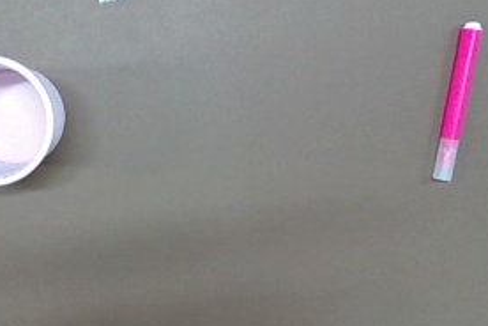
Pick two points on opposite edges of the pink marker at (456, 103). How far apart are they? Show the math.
True size ≈ 13.1 cm
Edges: (442, 179), (473, 22)
Size in pixels = √((473 − 442)² + (179 − 22)²) = 160 px
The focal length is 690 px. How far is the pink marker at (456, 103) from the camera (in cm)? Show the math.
Depth = focal length × true size / size in pixels = 690 × 13.1 / 160 = 56.5 cm
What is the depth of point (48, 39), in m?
0.56
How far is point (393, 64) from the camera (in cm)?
56.7
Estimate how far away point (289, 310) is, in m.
0.59
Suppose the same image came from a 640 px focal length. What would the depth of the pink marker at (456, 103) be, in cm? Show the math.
Depth = focal length × true size / size in pixels = 640 × 13.1 / 160 = 52.4 cm
